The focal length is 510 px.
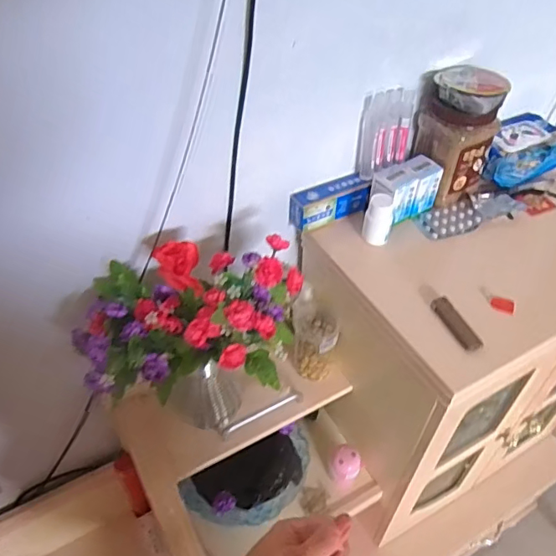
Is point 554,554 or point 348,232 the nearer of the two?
point 348,232

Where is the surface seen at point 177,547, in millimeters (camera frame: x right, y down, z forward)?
(-145, 386, 732)

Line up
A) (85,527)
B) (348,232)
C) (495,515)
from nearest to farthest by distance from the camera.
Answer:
(348,232), (85,527), (495,515)

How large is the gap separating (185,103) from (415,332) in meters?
0.379

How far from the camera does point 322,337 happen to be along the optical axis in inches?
29.35

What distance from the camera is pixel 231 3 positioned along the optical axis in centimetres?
49.2

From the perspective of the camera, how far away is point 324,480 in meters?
0.857

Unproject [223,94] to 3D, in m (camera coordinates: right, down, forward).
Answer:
(-0.059, -0.201, 0.558)

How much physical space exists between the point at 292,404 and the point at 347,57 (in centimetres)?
48.9

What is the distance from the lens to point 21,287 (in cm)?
72.9

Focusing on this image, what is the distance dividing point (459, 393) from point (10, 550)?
0.794m

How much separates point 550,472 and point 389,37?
97.5 cm

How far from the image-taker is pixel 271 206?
0.716m

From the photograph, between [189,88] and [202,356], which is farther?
[202,356]

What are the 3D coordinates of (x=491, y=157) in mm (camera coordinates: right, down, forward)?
(320, -182, 767)

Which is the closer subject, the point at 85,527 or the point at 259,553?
the point at 259,553

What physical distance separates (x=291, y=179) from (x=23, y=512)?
698 millimetres

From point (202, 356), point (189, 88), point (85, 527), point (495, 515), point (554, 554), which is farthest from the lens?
point (554, 554)

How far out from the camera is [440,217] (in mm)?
748

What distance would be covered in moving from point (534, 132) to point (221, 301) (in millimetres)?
578

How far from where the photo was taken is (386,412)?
84.8 cm

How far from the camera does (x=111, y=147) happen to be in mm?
767

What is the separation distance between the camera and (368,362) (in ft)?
2.695
